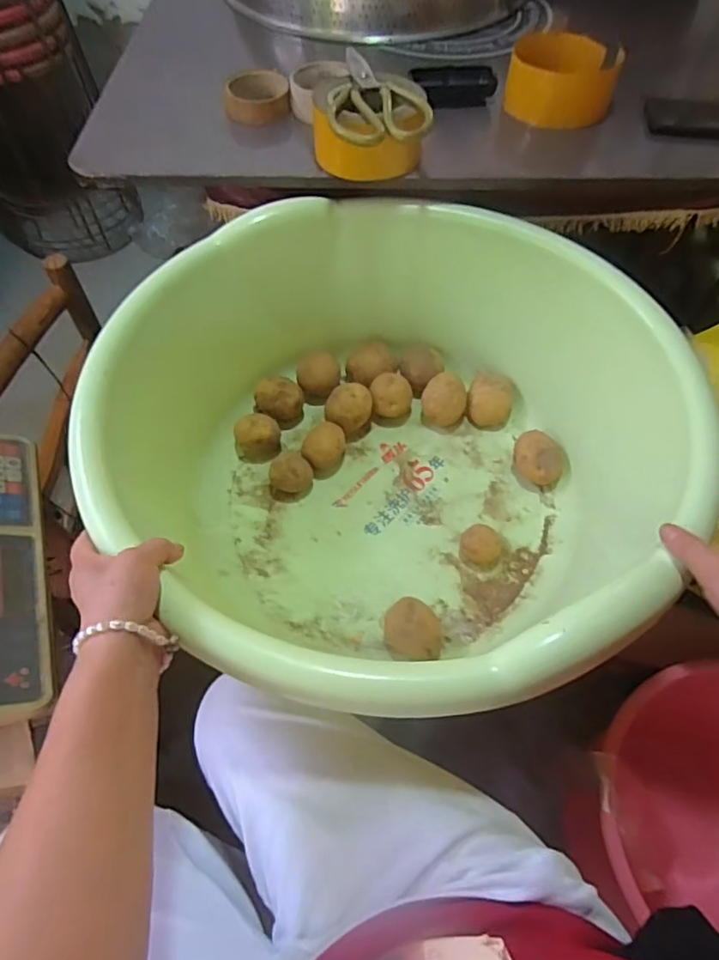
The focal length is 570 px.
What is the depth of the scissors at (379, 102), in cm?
61.1
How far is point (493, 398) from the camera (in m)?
0.727
